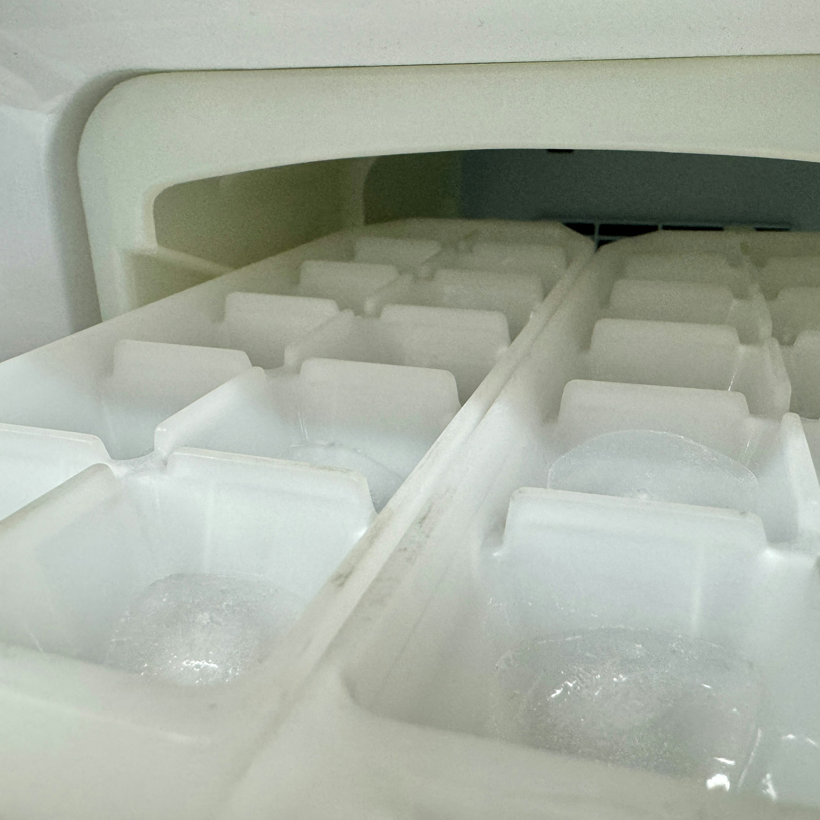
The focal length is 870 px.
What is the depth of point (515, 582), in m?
0.09
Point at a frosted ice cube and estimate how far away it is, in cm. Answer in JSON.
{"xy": [632, 702], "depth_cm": 7.8}
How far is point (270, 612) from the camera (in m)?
0.09
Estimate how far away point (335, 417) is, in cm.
11.6
